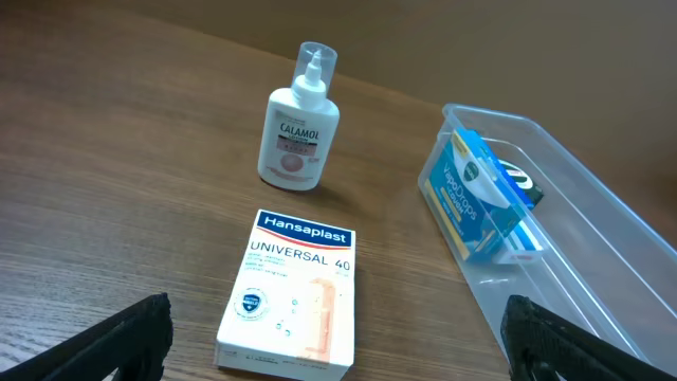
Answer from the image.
Determine whether the bottle at <302, 114> is narrower than 100 mm. Yes.
